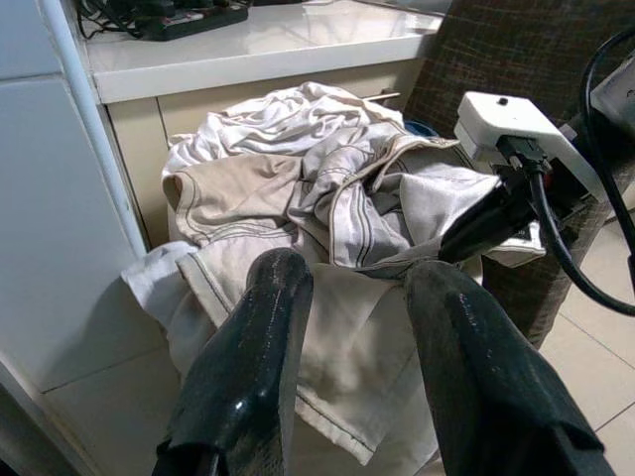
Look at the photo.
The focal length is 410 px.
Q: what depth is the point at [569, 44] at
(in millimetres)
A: About 488 mm from the camera.
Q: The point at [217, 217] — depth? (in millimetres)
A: Estimated at 371 mm.
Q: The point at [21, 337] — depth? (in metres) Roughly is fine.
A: Its depth is about 0.34 m.
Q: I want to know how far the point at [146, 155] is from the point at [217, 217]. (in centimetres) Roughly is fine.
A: About 25 cm, straight-line.
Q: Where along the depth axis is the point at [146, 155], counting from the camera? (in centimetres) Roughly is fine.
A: Maybe 55 cm.
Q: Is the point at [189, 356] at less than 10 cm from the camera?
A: no
